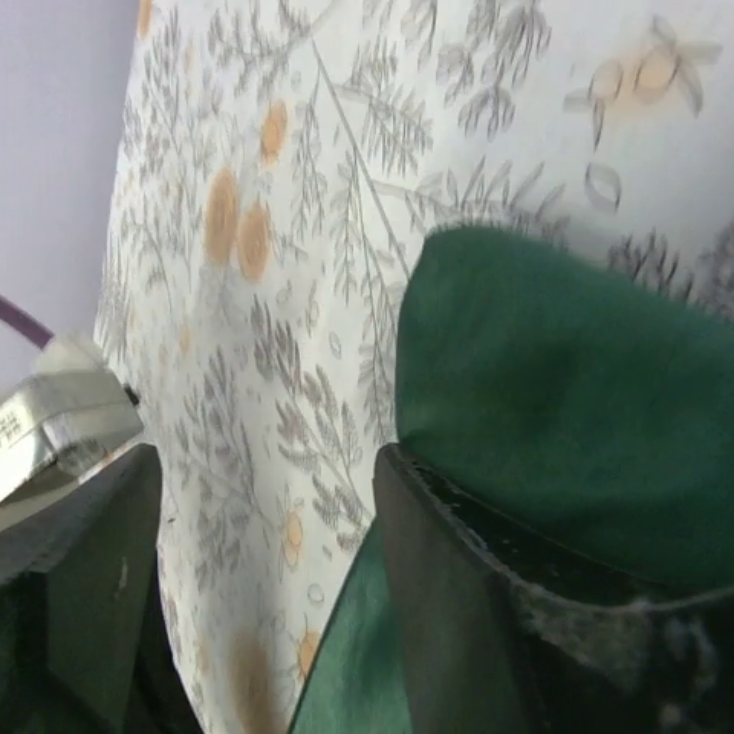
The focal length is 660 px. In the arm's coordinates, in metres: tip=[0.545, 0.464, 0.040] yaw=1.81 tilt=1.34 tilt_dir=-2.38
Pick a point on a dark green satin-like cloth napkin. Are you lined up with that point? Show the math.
Dark green satin-like cloth napkin: pixel (704, 459)
Spot straight below the gripper: (385, 455)
Error right in the image ≈ 0.082 m
Error up in the image ≈ -0.001 m
Image right, in the arm's axes = (cos(yaw), sin(yaw)) = (cos(1.81), sin(1.81)) = (-0.237, 0.972)
Image up, in the arm's axes = (-sin(yaw), cos(yaw)) = (-0.972, -0.237)
Move = error right · image right + error up · image up = 0.082 · (-0.237, 0.972) + (-0.001) · (-0.972, -0.237) = (-0.018, 0.080) m
New position = tip + move = (0.545, 0.464) + (-0.018, 0.080) = (0.527, 0.544) m
Distance to move = √((-0.018)² + 0.080²) = 0.082 m
Lined up (within 0.02 m)? 0.082 ≥ 0.02, so no
